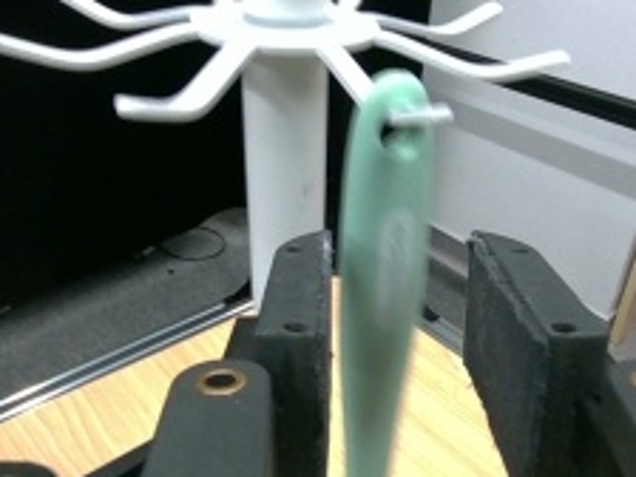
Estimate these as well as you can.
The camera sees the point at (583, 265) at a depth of 1.50 metres.
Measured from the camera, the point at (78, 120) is 1.39 metres away.
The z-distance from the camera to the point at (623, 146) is 1.32 metres.
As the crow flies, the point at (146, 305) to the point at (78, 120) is 0.52 metres.
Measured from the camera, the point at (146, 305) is 1.66 metres away.
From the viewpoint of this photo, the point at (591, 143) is 1.38 metres away.
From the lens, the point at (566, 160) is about 1.44 metres away.
